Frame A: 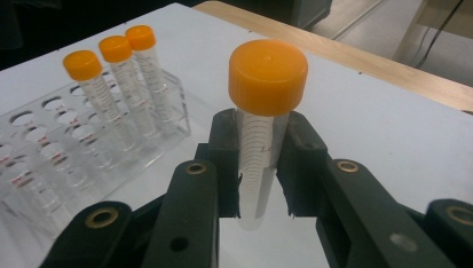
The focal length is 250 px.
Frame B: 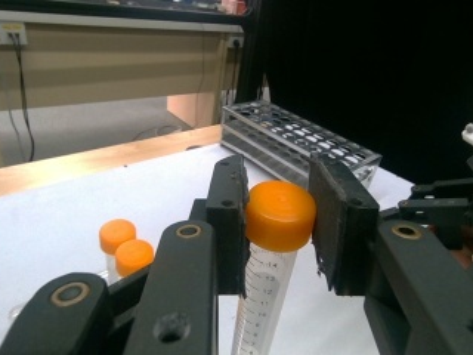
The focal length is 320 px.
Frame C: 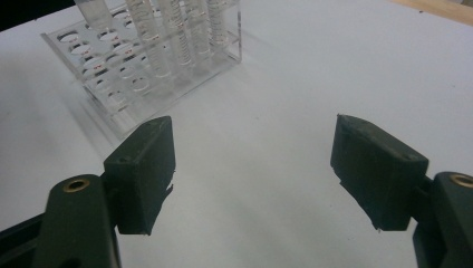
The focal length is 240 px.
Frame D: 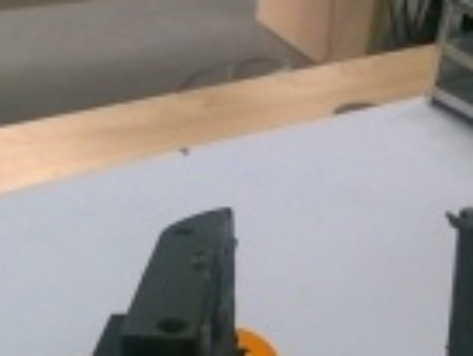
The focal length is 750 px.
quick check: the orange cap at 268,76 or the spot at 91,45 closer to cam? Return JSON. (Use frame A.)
{"answer": "orange cap at 268,76"}
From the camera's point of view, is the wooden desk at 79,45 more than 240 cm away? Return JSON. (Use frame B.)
{"answer": false}
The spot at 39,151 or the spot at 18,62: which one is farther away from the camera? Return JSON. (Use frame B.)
{"answer": "spot at 39,151"}
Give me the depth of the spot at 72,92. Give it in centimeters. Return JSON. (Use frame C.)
{"answer_cm": 26.2}
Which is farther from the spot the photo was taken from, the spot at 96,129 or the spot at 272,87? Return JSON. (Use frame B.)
{"answer": "spot at 96,129"}
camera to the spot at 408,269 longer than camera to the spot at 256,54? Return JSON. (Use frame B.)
{"answer": false}
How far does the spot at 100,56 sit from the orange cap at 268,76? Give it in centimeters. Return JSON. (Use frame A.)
{"answer_cm": 41.0}
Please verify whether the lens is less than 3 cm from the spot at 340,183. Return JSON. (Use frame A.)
{"answer": false}
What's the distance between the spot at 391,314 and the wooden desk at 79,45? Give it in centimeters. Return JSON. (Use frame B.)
{"answer_cm": 159.1}
